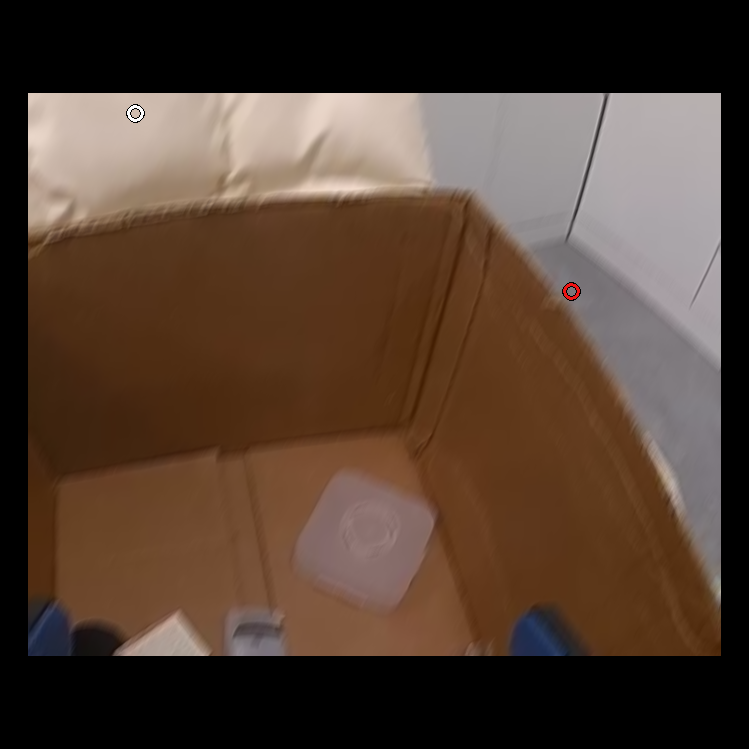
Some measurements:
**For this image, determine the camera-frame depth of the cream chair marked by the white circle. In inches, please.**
Looks like 15.7 inches.

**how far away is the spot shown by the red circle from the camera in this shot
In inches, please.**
I'd estimate 55.7 inches.

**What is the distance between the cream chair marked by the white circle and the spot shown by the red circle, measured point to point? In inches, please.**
approx 48.4 inches

